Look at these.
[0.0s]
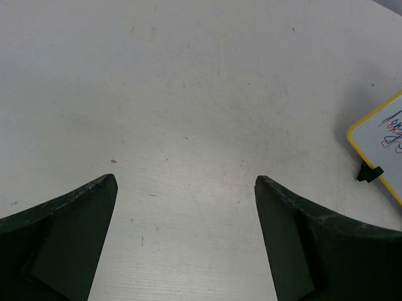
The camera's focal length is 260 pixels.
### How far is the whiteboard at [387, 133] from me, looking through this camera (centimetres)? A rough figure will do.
43

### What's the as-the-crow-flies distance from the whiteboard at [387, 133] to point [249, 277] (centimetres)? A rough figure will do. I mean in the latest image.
33

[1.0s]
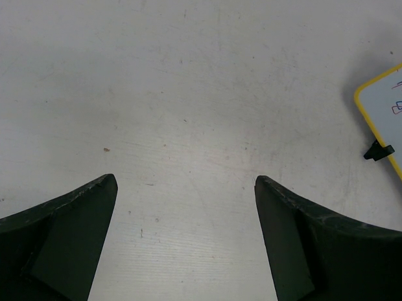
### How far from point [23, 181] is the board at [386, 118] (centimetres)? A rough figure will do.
51

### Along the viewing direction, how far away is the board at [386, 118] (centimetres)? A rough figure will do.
40

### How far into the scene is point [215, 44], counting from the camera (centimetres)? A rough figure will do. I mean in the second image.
36

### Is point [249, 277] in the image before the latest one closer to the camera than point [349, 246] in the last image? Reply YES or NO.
NO

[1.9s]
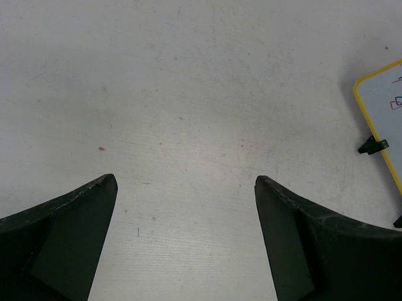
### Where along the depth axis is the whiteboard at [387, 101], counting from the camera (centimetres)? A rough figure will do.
40

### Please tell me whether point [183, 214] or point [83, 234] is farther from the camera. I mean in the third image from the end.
point [183, 214]

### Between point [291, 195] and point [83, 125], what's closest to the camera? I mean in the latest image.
point [291, 195]

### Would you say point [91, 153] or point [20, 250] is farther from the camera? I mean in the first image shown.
point [91, 153]

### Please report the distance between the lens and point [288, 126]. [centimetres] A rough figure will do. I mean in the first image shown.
43

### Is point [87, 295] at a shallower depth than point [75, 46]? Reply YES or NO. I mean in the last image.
YES

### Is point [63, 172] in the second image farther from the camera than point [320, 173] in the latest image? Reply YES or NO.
NO

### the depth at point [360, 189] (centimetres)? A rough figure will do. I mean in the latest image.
42

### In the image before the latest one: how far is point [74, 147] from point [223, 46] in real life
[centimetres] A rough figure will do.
24

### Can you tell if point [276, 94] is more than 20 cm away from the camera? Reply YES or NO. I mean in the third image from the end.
YES

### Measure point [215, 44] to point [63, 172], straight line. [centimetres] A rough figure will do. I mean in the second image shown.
26

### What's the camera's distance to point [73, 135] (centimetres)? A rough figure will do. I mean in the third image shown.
29

